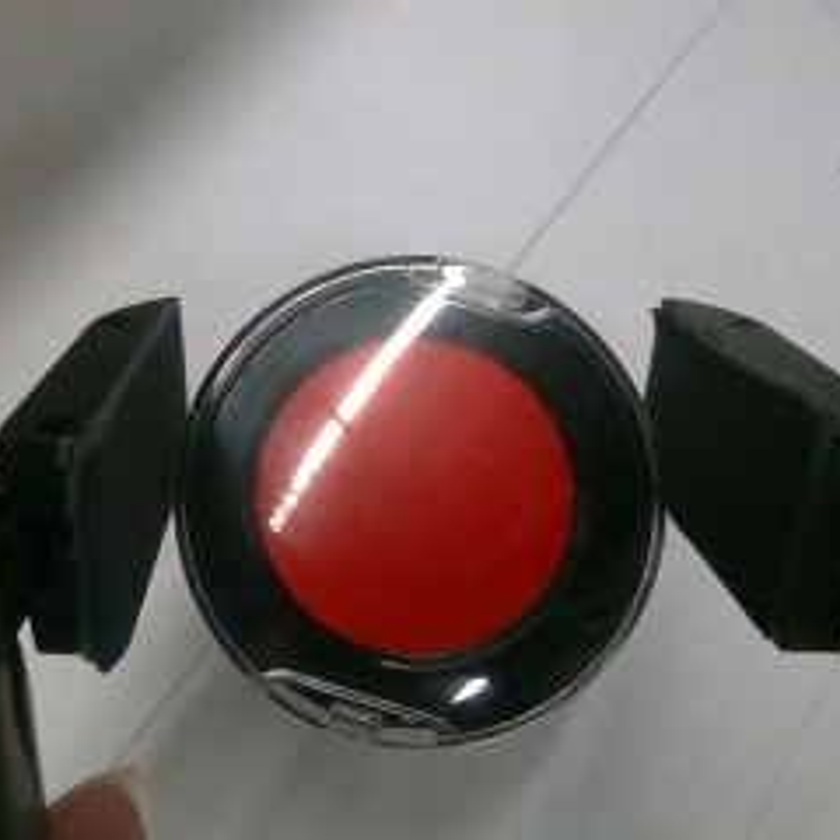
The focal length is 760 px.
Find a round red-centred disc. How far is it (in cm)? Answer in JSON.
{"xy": [414, 477], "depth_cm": 8.8}
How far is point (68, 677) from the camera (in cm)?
12.8
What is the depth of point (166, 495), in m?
0.095
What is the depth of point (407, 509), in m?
0.087
